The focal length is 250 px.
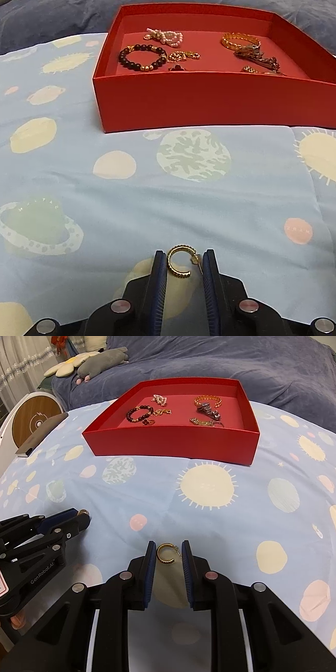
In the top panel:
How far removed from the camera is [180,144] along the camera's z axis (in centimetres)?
18.0

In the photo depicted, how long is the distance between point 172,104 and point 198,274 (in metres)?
0.12

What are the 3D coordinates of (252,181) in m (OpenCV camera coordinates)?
(0.056, 0.009, 0.159)

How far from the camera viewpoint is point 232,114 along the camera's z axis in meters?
0.19

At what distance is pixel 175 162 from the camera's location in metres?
0.17

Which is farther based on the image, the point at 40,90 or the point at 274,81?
the point at 40,90

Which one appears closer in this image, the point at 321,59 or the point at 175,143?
the point at 175,143

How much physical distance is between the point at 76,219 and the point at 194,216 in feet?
0.23

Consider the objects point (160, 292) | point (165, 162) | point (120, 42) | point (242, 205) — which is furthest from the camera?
point (120, 42)

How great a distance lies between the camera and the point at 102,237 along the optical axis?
13.3 cm

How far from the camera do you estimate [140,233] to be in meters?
0.14

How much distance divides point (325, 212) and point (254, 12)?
1.085 ft

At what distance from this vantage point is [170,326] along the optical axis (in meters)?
0.10

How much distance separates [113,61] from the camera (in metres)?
0.23

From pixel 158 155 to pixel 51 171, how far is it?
0.254ft

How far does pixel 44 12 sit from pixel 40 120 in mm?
720

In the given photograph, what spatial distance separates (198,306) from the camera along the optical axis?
108mm

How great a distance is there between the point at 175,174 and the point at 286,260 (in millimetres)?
88

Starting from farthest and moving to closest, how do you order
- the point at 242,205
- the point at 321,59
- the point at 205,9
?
the point at 205,9, the point at 321,59, the point at 242,205

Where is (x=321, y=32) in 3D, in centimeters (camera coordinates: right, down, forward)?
(52.6, -51.3, 66.5)

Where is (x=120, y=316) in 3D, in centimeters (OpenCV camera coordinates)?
(-1.6, 4.7, 6.9)

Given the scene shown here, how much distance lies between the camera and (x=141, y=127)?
0.618ft
